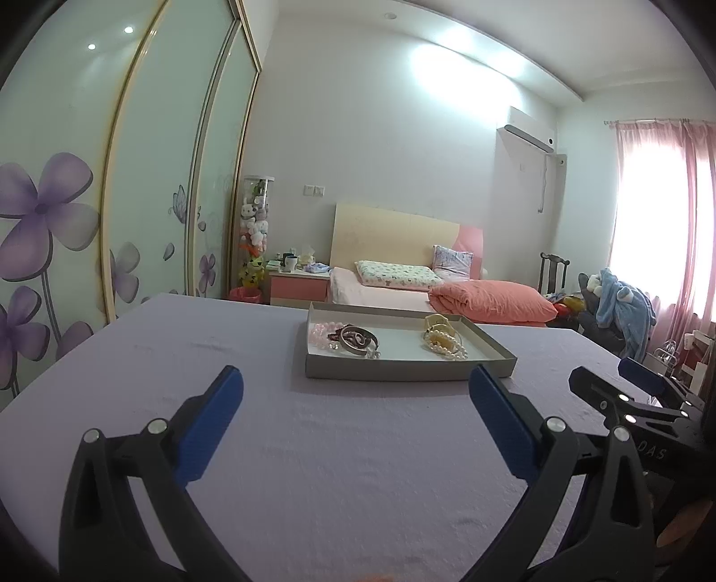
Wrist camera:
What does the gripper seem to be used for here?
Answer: Handling or sorting jewelry
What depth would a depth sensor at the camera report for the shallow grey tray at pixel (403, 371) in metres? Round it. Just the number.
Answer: 0.3
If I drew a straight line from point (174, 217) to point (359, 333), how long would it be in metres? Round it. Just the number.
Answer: 1.3
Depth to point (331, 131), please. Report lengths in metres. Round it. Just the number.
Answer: 2.1
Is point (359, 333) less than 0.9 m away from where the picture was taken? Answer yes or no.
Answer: yes
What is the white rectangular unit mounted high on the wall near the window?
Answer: It is a wall-mounted air conditioner.
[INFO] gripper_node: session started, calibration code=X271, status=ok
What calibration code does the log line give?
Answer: X271
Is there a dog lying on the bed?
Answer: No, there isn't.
